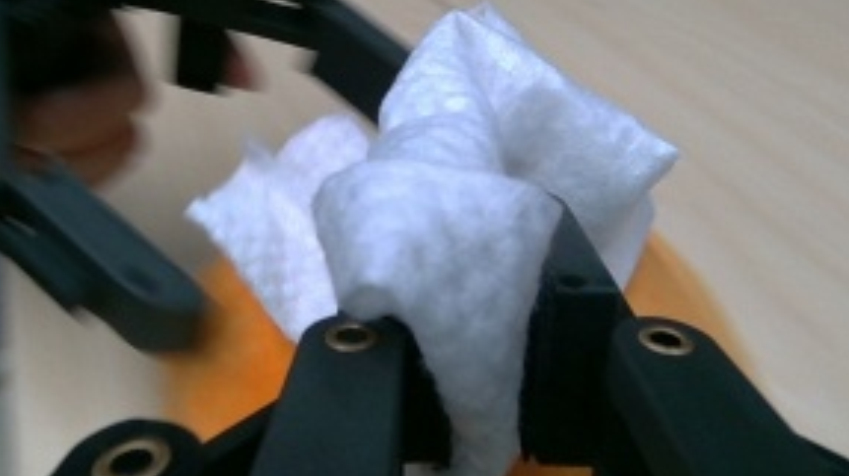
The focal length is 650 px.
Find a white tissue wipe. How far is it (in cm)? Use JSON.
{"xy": [433, 232], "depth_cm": 7.3}
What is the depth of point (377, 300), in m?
0.073
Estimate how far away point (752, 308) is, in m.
0.231
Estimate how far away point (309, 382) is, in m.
0.063
